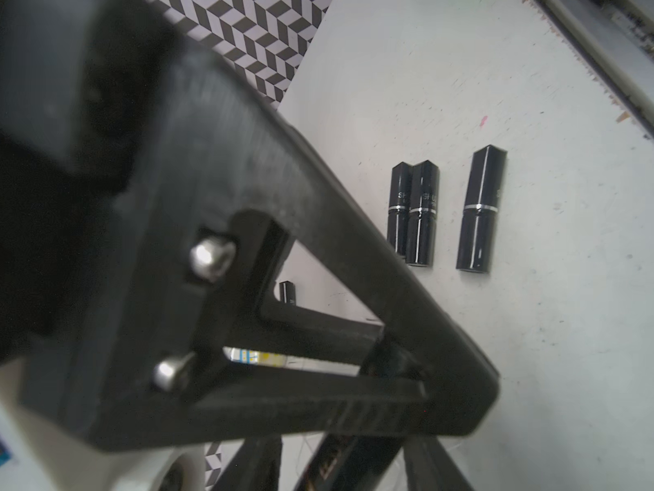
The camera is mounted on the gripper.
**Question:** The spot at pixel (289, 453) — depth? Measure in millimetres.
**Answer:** Around 321 mm.

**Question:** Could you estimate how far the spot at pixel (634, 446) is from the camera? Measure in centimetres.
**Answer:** It's about 11.2 cm away.

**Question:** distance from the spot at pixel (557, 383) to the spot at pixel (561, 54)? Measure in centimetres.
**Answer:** Around 17.2 cm.

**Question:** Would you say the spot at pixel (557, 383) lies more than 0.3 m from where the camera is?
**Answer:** no

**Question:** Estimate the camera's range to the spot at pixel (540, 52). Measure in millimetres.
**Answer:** 172 mm, roughly.

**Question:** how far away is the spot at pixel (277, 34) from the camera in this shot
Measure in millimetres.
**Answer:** Maybe 509 mm.

